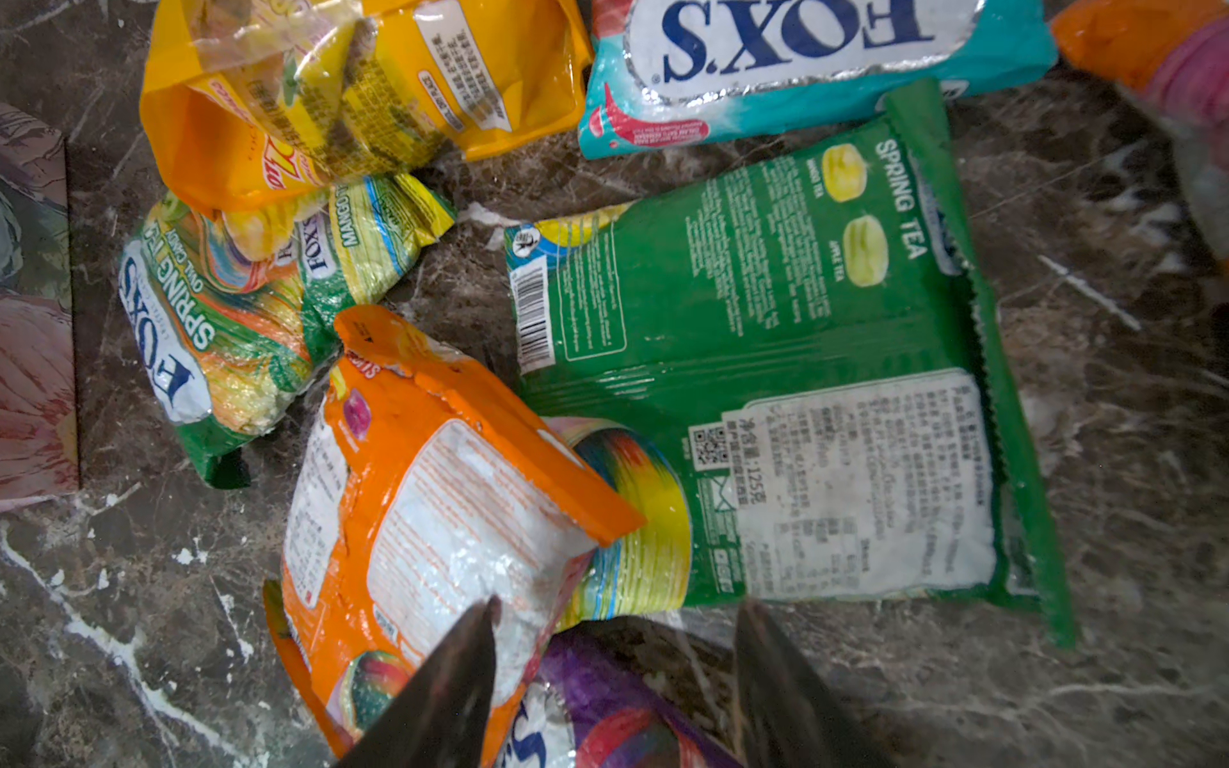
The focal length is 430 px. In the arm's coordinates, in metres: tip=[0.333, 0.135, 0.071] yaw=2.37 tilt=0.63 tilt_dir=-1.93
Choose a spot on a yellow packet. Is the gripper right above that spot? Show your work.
Yellow packet: at (296, 97)
Spot straight below the gripper: (642, 573)
Offset right in the image ≈ -0.099 m
Offset up in the image ≈ 0.136 m
Image right, in the arm's axes = (cos(yaw), sin(yaw)) = (cos(2.37), sin(2.37)) = (-0.717, 0.697)
Image up, in the arm's axes = (-sin(yaw), cos(yaw)) = (-0.697, -0.717)
Move = offset right * image right + offset up * image up = -0.099 * (-0.717, 0.697) + 0.136 * (-0.697, -0.717) = (-0.024, -0.167) m
New position = tip + move = (0.333, 0.135) + (-0.024, -0.167) = (0.309, -0.032) m
Distance to move = sqrt((-0.024)^2 + (-0.167)^2) = 0.169 m
Lined up (within 0.02 m)? 0.169 >= 0.02, so no
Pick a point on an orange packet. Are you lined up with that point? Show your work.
Orange packet: at (445, 507)
Spot straight below the gripper: (642, 573)
Offset right in the image ≈ -0.050 m
Offset up in the image ≈ 0.020 m
Image right, in the arm's axes = (cos(yaw), sin(yaw)) = (cos(2.37), sin(2.37)) = (-0.717, 0.697)
Image up, in the arm's axes = (-sin(yaw), cos(yaw)) = (-0.697, -0.717)
Move = offset right * image right + offset up * image up = -0.050 * (-0.717, 0.697) + 0.020 * (-0.697, -0.717) = (0.022, -0.049) m
New position = tip + move = (0.333, 0.135) + (0.022, -0.049) = (0.355, 0.086) m
Distance to move = sqrt(0.022^2 + (-0.049)^2) = 0.054 m
Lined up (within 0.02 m)? 0.054 >= 0.02, so no
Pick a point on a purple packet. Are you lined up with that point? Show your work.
Purple packet: at (595, 718)
Spot straight below the gripper: (642, 573)
Offset right in the image ≈ -0.015 m
Offset up in the image ≈ -0.040 m
Image right, in the arm's axes = (cos(yaw), sin(yaw)) = (cos(2.37), sin(2.37)) = (-0.717, 0.697)
Image up, in the arm's axes = (-sin(yaw), cos(yaw)) = (-0.697, -0.717)
Move = offset right * image right + offset up * image up = -0.015 * (-0.717, 0.697) + (-0.040) * (-0.697, -0.717) = (0.039, 0.018) m
New position = tip + move = (0.333, 0.135) + (0.039, 0.018) = (0.372, 0.153) m
Distance to move = sqrt(0.039^2 + 0.018^2) = 0.043 m
Lined up (within 0.02 m)? 0.043 >= 0.02, so no
